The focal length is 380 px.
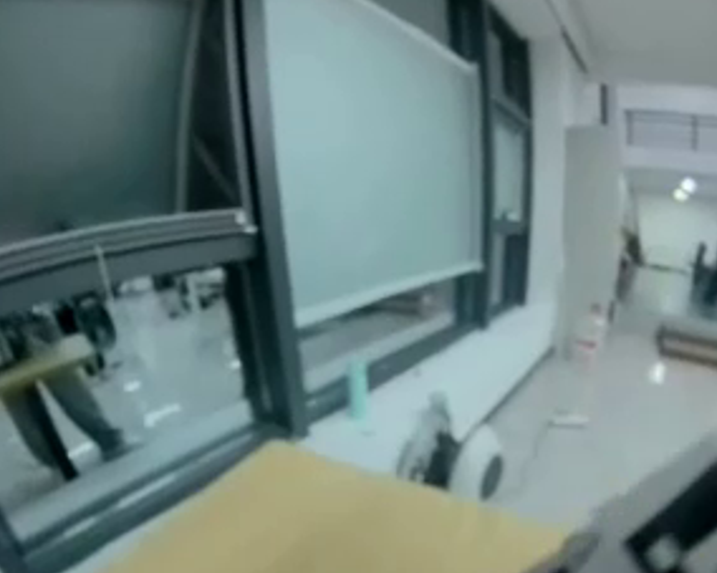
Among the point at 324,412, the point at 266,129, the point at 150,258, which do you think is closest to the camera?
the point at 150,258

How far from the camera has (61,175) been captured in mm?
868

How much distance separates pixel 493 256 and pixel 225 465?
6.347 ft

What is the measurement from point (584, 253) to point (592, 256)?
58 millimetres

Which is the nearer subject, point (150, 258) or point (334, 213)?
point (150, 258)

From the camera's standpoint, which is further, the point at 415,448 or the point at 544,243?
the point at 544,243

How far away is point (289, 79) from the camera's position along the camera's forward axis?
1239 millimetres

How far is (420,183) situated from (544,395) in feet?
4.59

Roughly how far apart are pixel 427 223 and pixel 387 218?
31.1 cm

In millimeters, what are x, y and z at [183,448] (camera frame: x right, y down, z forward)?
(-585, 501, 1103)

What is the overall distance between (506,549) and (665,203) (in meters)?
5.95

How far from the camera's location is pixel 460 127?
6.776 feet

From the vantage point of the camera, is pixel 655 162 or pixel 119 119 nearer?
pixel 119 119

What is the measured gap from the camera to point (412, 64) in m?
1.73

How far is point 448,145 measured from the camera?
198.6 cm

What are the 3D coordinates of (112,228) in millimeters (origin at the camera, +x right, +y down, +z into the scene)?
(-528, -152, 780)

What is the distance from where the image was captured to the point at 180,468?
0.99 meters

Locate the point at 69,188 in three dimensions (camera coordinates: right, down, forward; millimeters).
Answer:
(-730, -297, 887)

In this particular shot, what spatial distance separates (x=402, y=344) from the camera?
77.35 inches

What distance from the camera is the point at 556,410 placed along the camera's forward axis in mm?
1912

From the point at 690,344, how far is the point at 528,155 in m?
2.10

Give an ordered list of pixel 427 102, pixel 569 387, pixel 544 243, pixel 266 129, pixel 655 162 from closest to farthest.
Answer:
pixel 266 129 < pixel 427 102 < pixel 569 387 < pixel 544 243 < pixel 655 162

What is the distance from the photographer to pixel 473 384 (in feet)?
5.60
